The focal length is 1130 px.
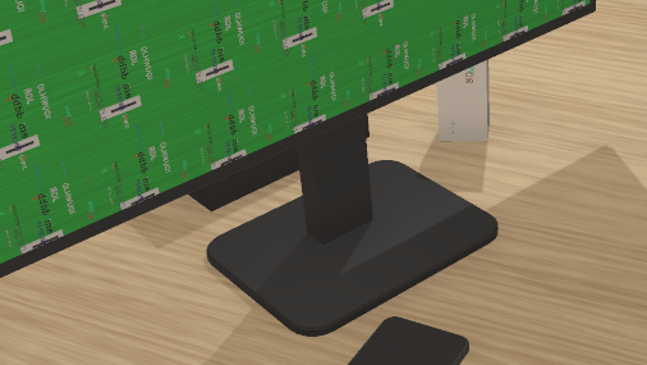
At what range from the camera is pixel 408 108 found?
3.929 feet

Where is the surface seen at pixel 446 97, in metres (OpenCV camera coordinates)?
(0.121, -0.083, 1.104)

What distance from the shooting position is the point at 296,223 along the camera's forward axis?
1016 millimetres

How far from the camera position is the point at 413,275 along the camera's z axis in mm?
935

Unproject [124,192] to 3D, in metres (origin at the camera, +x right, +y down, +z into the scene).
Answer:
(-0.143, 0.007, 0.825)

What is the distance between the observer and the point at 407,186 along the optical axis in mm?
1050

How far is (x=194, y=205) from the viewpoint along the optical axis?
1.075 metres

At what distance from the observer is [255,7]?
82.9 centimetres

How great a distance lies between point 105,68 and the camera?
775mm

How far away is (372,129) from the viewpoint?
1.165 m

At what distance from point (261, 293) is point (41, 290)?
7.76 inches

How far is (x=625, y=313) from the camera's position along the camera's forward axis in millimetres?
884

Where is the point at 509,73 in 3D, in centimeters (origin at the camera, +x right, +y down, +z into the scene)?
(20.6, -12.1, 124.3)

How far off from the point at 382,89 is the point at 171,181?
202 millimetres

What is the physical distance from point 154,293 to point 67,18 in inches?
11.79
